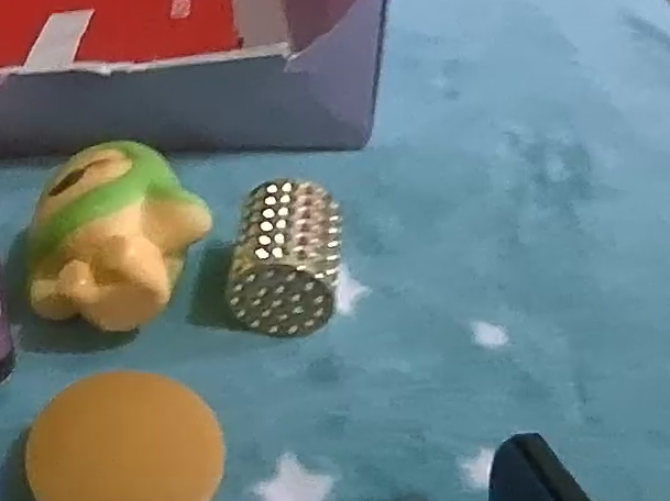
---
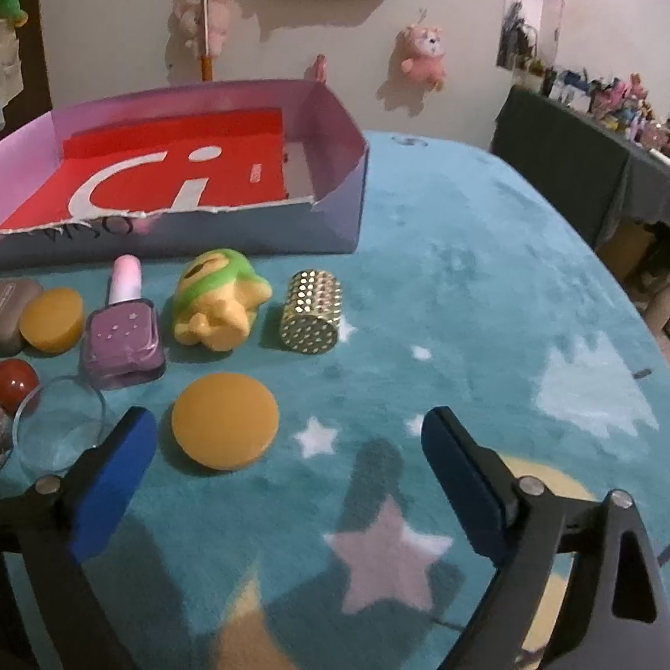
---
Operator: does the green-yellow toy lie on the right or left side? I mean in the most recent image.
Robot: Left.
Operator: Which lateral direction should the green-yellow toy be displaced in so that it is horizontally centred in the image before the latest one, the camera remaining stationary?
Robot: Right.
